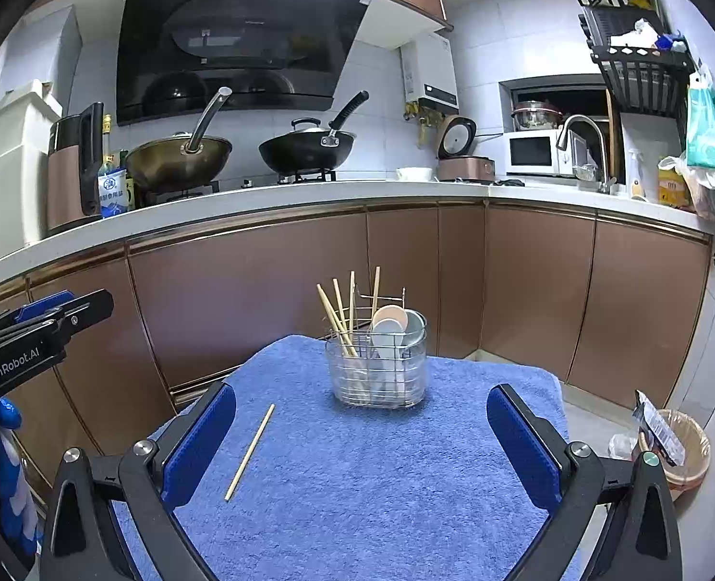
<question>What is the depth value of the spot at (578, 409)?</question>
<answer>The spot at (578, 409) sits 32.6 inches from the camera.</answer>
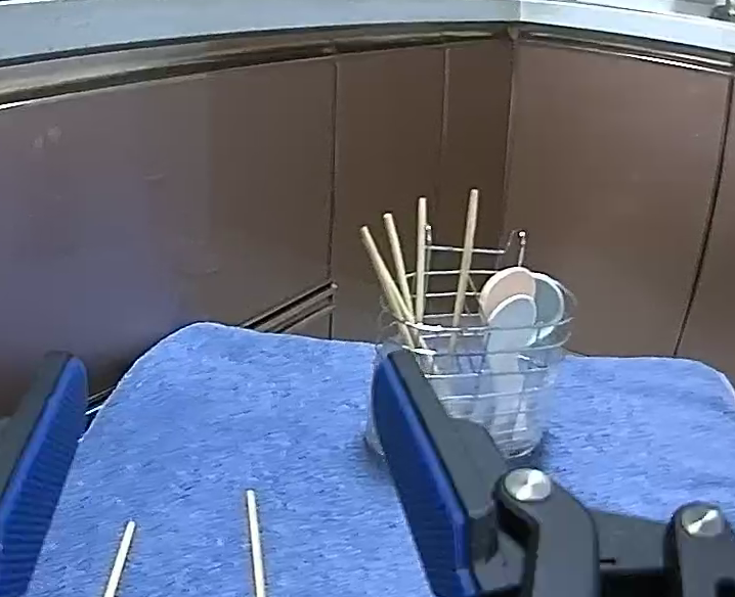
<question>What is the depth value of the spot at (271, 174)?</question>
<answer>The spot at (271, 174) sits 26.4 inches from the camera.</answer>
